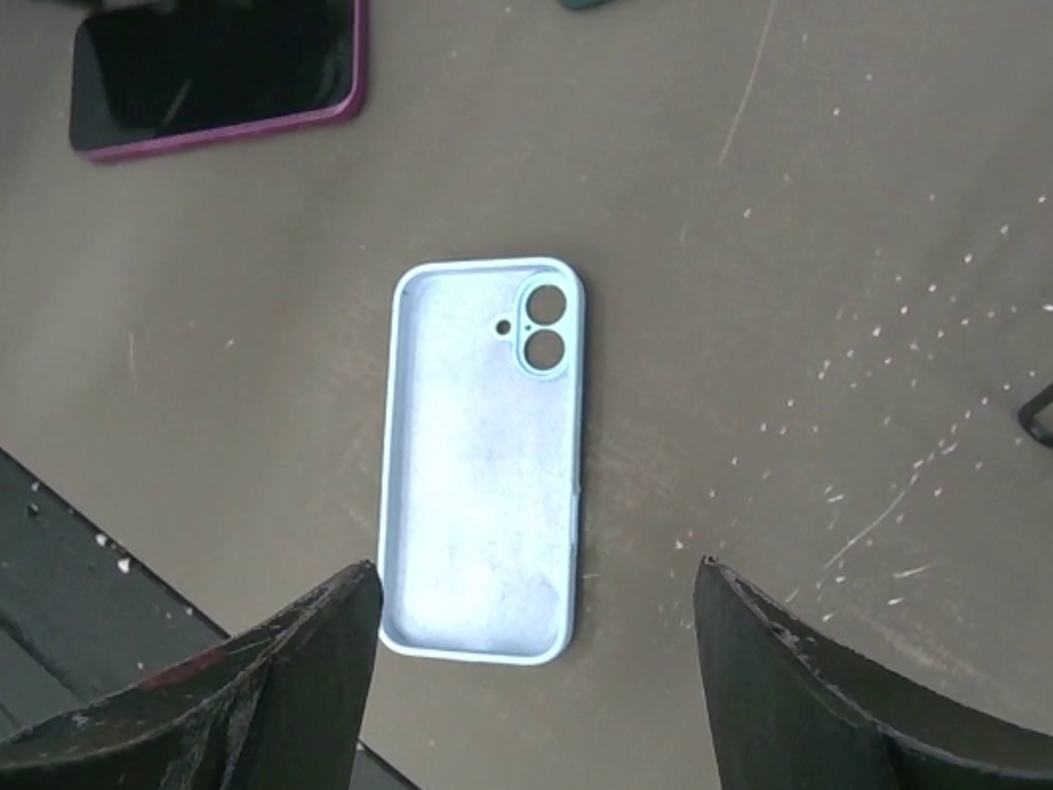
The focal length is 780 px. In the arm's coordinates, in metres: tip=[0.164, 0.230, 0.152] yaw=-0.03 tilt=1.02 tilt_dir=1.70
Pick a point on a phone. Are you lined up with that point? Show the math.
Phone: pixel (220, 72)
Spot straight below the gripper: (633, 576)
Offset right in the picture ~ -0.179 m
Offset up in the picture ~ 0.218 m
Picture right, in the arm's axes = (cos(yaw), sin(yaw)) = (cos(-0.03), sin(-0.03)) = (1.000, -0.030)
Picture up, in the arm's axes = (-sin(yaw), cos(yaw)) = (0.030, 1.000)
Move = offset right * picture right + offset up * picture up = -0.179 * (1.000, -0.030) + 0.218 * (0.030, 1.000) = (-0.172, 0.223) m
Target = tip + move = (0.164, 0.230) + (-0.172, 0.223) = (-0.008, 0.453) m
Distance to move = sqrt((-0.172)**2 + 0.223**2) = 0.282 m
Lined up (within 0.02 m)? 0.282 >= 0.02, so no
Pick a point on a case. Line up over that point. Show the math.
Case: pixel (483, 458)
Spot straight below the gripper: (633, 576)
Offset right in the picture ~ -0.057 m
Offset up in the picture ~ 0.044 m
Picture right, in the arm's axes = (cos(yaw), sin(yaw)) = (cos(-0.03), sin(-0.03)) = (1.000, -0.030)
Picture up, in the arm's axes = (-sin(yaw), cos(yaw)) = (0.030, 1.000)
Move = offset right * picture right + offset up * picture up = -0.057 * (1.000, -0.030) + 0.044 * (0.030, 1.000) = (-0.056, 0.046) m
Target = tip + move = (0.164, 0.230) + (-0.056, 0.046) = (0.108, 0.276) m
Distance to move = sqrt((-0.056)**2 + 0.046**2) = 0.072 m
Lined up already (within 0.02 m)? 0.072 >= 0.02, so no
